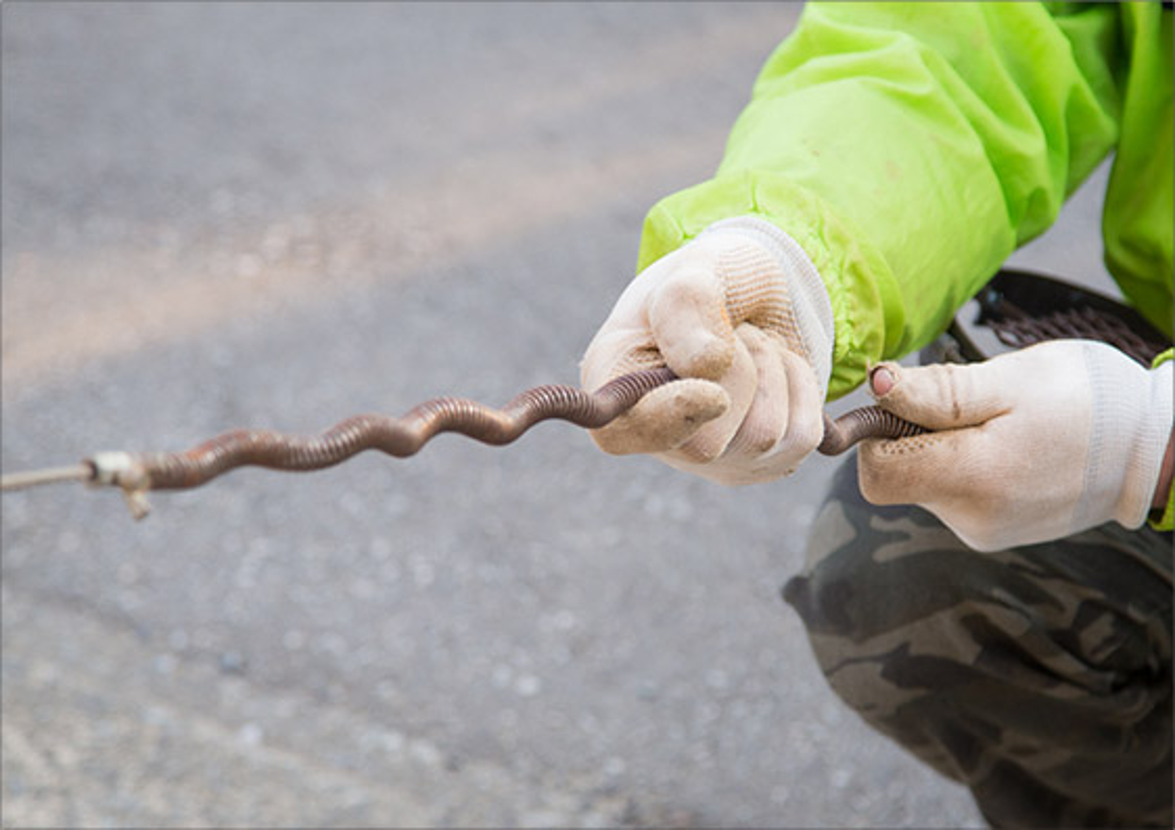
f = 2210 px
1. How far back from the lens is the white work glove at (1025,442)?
About 102.5 cm.
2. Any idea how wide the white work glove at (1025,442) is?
About 8.8 cm.
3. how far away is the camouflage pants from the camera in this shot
About 117.1 cm.
